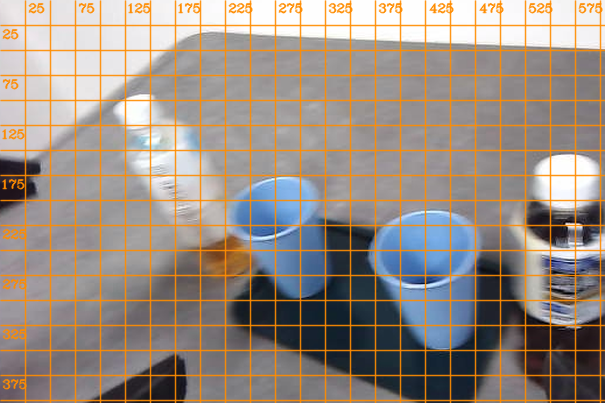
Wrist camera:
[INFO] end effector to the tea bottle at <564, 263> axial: 184 millimetres.
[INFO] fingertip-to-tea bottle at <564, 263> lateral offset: 119 millimetres to the right.
